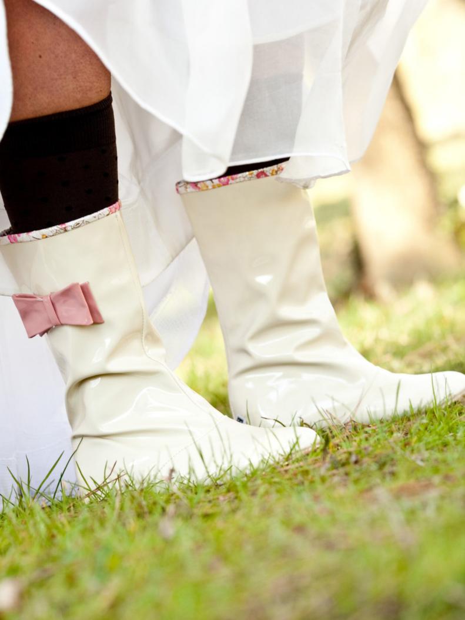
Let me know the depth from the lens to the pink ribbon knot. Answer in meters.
about 1.35 metres
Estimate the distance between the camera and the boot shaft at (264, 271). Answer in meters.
about 1.49 metres
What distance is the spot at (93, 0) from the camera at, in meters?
about 1.21 metres
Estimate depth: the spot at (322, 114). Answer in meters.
about 1.27 metres
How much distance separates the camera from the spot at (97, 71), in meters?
about 1.29 metres
